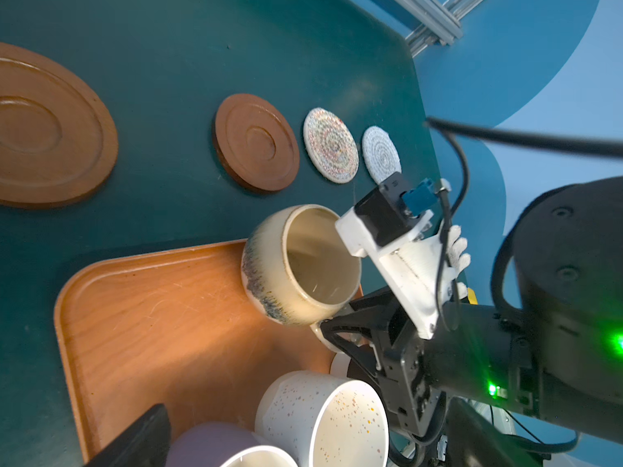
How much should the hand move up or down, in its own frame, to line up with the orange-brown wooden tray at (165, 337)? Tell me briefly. It's 7.3 cm down in the gripper's frame.
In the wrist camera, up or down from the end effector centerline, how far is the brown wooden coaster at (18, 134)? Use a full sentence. The tool-frame vertical offset from the gripper line to the brown wooden coaster at (18, 134) comes out to 7.1 cm up.
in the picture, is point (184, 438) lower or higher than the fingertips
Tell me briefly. Point (184, 438) is lower in the picture.
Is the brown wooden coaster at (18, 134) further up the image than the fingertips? Yes.
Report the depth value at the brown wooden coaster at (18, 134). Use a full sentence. The brown wooden coaster at (18, 134) lies at roughly 18.8 cm from the camera.
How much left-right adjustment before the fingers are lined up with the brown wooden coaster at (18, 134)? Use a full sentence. Measured left/right from the fingertips, the brown wooden coaster at (18, 134) sits 19.4 cm to the left.
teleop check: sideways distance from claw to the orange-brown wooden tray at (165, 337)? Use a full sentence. I need to move sideways to line up with the orange-brown wooden tray at (165, 337), and the move is 11.4 cm to the left.
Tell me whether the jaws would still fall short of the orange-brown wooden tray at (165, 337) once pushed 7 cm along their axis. yes
